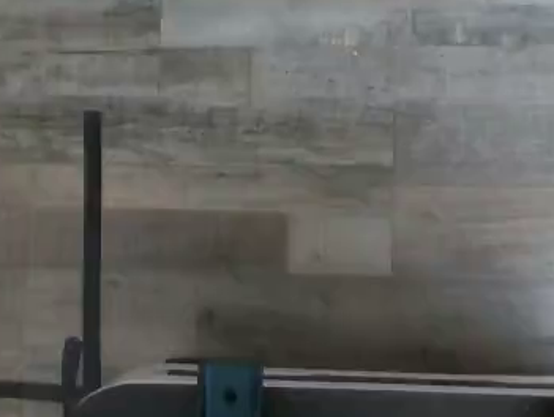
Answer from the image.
[request] Depth estimate for the grey plank floor @ column 245, row 142, please.
Options: 567 millimeters | 326 millimeters | 1721 millimeters | 988 millimeters
[reply] 988 millimeters
[request] How far is the spot at pixel column 250, row 109 from me, looking through this camera?
Options: 989 millimeters | 2182 millimeters | 665 millimeters | 1469 millimeters
[reply] 989 millimeters
[request] Find the depth of the spot at pixel column 119, row 283.
Options: 1730 millimeters | 573 millimeters | 995 millimeters
[reply] 995 millimeters
[request] Compute the depth of the spot at pixel column 463, row 81 in camera coordinates.
Options: 4562 millimeters | 971 millimeters | 2105 millimeters | 448 millimeters
[reply] 971 millimeters
